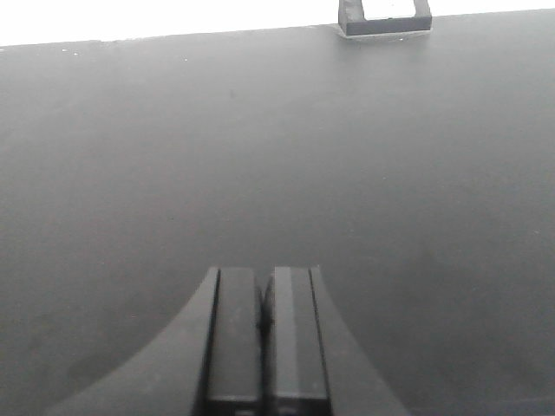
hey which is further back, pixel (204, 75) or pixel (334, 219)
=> pixel (204, 75)
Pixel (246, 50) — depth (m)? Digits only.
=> 0.736
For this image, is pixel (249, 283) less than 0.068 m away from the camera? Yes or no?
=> no
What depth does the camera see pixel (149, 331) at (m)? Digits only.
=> 0.277
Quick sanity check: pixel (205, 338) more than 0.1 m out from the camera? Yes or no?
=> no
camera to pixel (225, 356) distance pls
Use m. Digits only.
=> 0.086
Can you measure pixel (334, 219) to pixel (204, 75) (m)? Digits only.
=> 0.392
